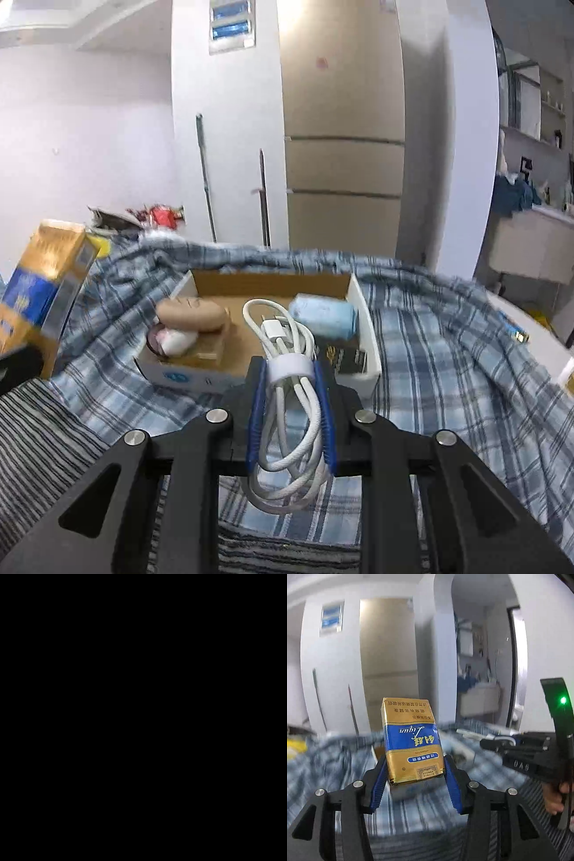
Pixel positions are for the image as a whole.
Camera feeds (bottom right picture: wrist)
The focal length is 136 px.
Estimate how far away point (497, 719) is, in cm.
208.4
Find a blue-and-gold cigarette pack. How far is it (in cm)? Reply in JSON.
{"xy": [413, 742], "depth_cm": 11.5}
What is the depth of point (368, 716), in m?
1.27
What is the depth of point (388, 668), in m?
1.16
